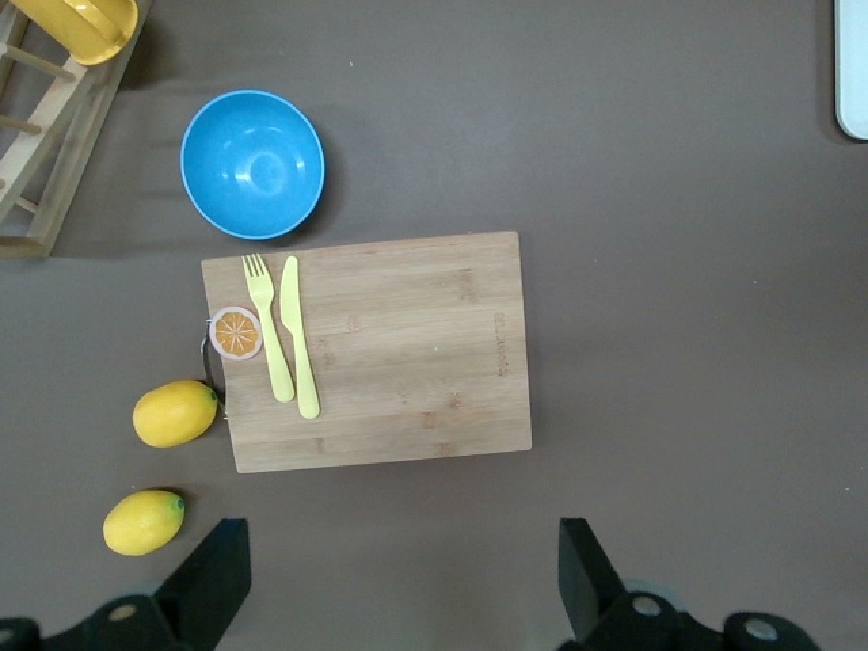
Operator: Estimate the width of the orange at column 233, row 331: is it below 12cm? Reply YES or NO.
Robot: YES
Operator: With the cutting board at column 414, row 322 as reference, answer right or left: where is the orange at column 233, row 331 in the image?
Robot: left
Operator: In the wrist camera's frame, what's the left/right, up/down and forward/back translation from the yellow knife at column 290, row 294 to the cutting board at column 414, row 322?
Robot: right by 12.9cm, then down by 2.8cm, then forward by 0.7cm
